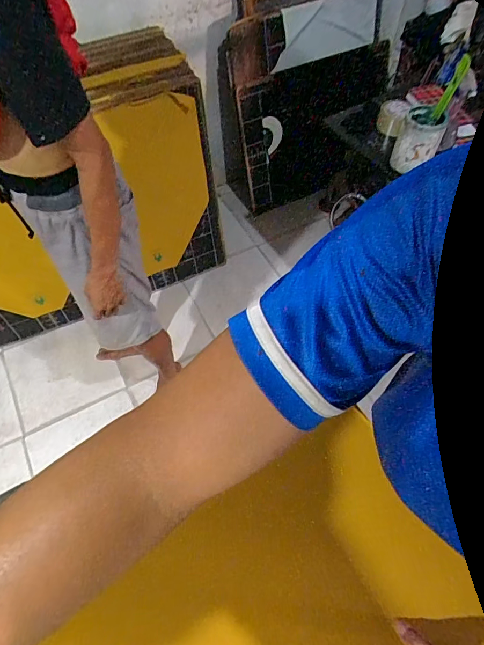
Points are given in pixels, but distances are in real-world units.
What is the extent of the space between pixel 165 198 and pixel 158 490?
1.566 meters

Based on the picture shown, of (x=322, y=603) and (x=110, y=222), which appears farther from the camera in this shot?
(x=110, y=222)

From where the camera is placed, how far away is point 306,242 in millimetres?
2086

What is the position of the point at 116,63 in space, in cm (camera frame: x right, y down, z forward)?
(-42.3, -87.4, 137.4)

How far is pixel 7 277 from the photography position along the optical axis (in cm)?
152.3

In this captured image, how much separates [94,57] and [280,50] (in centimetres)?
75.1

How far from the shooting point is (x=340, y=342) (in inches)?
9.04

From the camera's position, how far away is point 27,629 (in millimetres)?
219

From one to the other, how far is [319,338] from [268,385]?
0.127 feet

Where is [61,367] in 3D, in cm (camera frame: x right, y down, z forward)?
(-75.8, 18.8, 170.9)

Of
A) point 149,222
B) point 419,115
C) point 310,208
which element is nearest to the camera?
point 419,115

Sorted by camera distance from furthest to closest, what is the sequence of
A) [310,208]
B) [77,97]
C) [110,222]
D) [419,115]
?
[310,208] > [419,115] > [110,222] > [77,97]

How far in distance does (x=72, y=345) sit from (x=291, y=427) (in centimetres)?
169.3

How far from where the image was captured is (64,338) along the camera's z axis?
5.788ft

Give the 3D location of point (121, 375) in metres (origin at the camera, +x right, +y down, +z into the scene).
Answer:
(-0.497, 0.217, 1.673)

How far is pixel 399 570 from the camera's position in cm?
60.0

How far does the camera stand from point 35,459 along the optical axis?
148.1 cm

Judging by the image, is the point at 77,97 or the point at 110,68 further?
the point at 110,68

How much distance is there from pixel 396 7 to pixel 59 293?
5.851 feet

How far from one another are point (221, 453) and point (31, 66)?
0.680 metres

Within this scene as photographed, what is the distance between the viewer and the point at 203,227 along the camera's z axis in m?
1.846

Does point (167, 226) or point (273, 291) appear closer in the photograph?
point (273, 291)

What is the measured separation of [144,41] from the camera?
1.453m
